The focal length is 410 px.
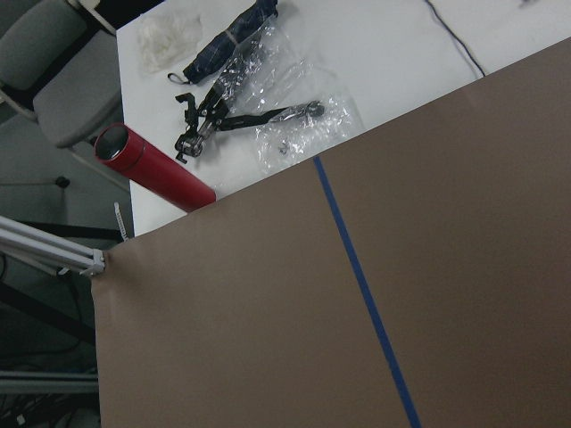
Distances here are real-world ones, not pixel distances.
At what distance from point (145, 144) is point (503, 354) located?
0.522 meters

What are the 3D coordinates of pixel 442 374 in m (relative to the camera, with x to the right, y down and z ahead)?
(0.161, 0.162, 0.424)

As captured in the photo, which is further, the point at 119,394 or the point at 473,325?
the point at 119,394

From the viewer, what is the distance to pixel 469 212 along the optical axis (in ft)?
1.543

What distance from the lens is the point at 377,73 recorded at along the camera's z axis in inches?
28.07

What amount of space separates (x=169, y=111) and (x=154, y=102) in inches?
2.25

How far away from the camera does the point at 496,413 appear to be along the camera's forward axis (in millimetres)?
396

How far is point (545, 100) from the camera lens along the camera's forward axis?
0.482m

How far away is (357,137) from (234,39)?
0.402m

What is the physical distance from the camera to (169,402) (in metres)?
0.531

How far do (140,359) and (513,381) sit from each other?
455 millimetres

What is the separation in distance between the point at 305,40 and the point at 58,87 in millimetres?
1169

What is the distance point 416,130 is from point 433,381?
0.981 ft

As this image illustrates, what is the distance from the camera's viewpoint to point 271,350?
1.650 feet

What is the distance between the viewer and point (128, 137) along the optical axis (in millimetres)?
571

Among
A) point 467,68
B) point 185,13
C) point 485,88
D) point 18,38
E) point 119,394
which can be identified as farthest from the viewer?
point 18,38

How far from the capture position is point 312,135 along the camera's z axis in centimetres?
69.7

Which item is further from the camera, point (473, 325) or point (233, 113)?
point (233, 113)

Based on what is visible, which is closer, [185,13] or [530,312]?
[530,312]

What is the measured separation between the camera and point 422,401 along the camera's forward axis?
1.388 feet

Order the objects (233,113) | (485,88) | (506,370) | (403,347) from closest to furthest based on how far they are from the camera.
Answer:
(506,370) < (403,347) < (485,88) < (233,113)

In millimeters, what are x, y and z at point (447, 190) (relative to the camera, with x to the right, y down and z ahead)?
(190, -31, 489)

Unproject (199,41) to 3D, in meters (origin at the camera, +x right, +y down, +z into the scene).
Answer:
(-0.191, -0.388, 0.919)
